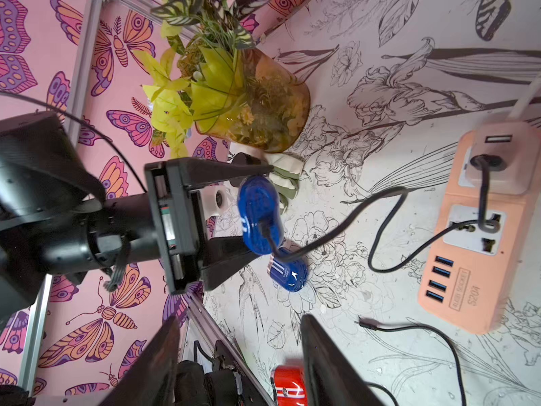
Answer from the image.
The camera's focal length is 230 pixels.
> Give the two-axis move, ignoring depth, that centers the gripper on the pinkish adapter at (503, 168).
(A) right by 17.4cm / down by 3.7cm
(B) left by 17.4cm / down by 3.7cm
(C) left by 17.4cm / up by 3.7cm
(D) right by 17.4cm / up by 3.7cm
(D) right by 17.4cm / up by 3.7cm
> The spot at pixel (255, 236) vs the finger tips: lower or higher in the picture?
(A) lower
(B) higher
(B) higher
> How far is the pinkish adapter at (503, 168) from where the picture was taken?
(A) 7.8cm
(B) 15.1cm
(B) 15.1cm
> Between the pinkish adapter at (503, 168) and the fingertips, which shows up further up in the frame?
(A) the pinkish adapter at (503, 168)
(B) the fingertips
(A) the pinkish adapter at (503, 168)
